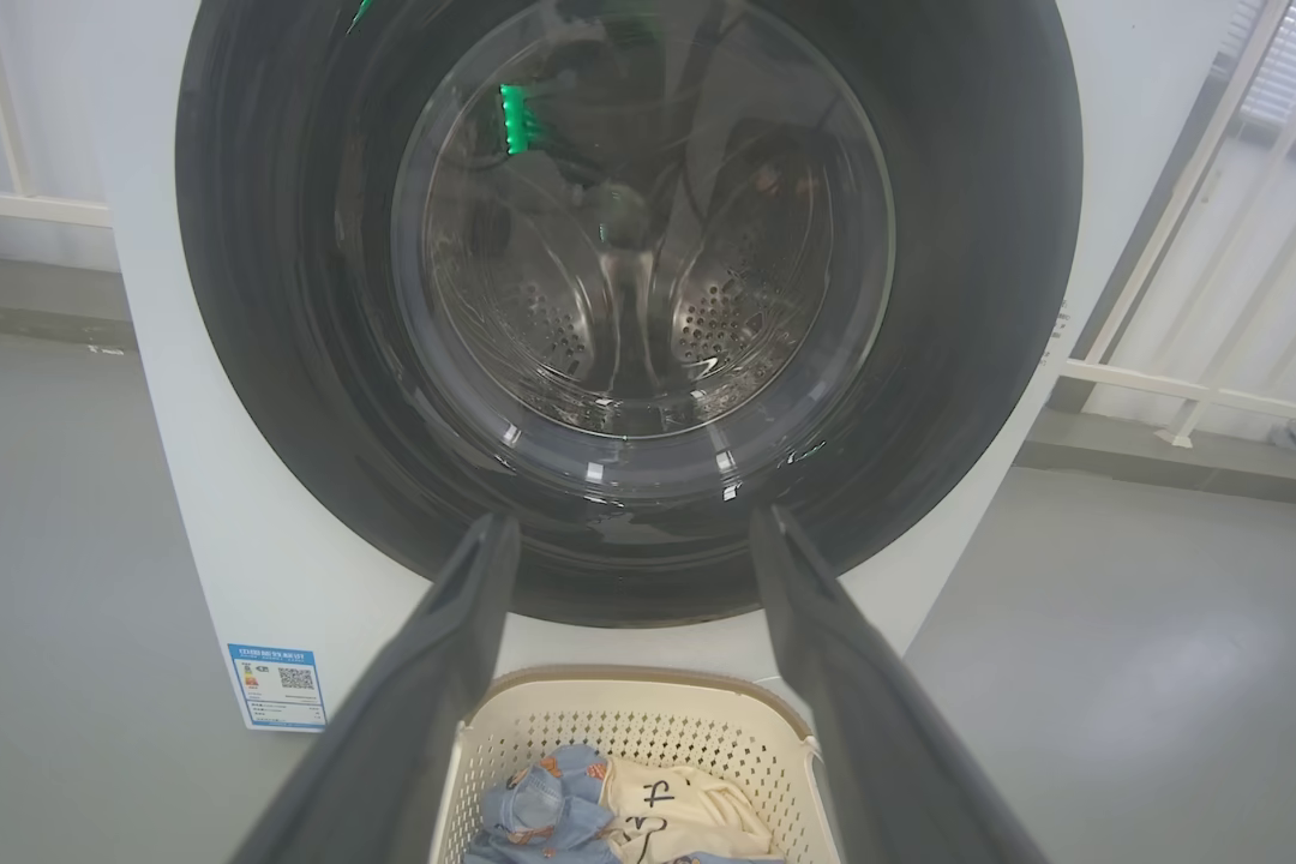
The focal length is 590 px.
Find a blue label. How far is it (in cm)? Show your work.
Location: (279, 688)
Endpoints: (237, 687), (321, 687)
Size in the image = 321 - 237 = 84 px
True size ≈ 7.2 cm
Depth = focal length × true size / size in the image = 590 × 7.2 / 84 = 50.6 cm
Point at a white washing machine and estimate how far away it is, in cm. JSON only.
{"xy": [245, 529], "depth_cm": 40.4}
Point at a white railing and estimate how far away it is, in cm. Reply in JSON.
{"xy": [1240, 241], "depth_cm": 119.1}
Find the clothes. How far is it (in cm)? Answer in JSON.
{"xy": [598, 817], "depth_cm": 47.5}
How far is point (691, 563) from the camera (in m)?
0.421
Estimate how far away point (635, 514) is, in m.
0.418
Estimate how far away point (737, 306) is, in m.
0.398
